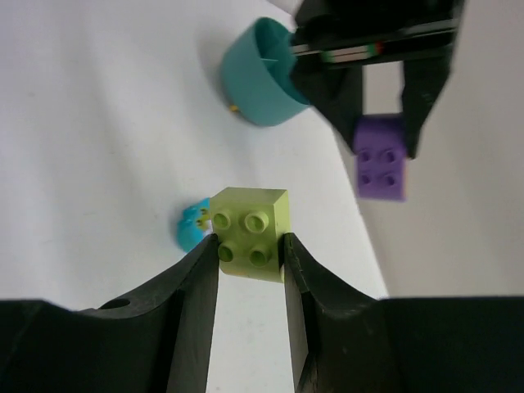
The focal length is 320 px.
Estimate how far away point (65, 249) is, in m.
0.28
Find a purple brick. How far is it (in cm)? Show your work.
Pixel: (381, 156)
Opposite edges: (379, 115), (379, 199)
Size in pixels = 199 - 115 = 84 px
True size ~ 5.6 cm
Depth = focal length * true size / size in pixels = 320 * 5.6 / 84 = 21.3 cm
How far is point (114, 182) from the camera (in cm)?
33.1
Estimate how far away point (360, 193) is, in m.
0.23
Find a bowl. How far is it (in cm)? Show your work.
Pixel: (260, 75)
Opposite edges: (248, 28), (272, 125)
Size in pixels = sqrt((272 - 248)**2 + (125 - 28)**2) = 100 px
True size ~ 14.3 cm
Depth = focal length * true size / size in pixels = 320 * 14.3 / 100 = 45.8 cm
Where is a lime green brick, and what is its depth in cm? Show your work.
Pixel: (250, 232)
Opposite edges: (248, 276), (251, 188)
Size in pixels = sqrt((251 - 248)**2 + (276 - 188)**2) = 88 px
True size ~ 4.0 cm
Depth = focal length * true size / size in pixels = 320 * 4.0 / 88 = 14.5 cm
